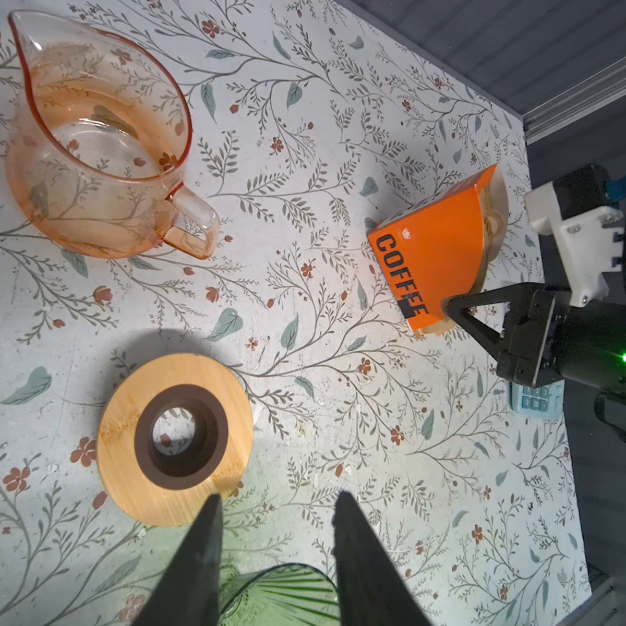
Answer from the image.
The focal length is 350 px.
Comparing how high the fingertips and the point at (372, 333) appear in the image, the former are lower.
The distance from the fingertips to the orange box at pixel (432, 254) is 30cm.
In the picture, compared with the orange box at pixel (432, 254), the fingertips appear lower.
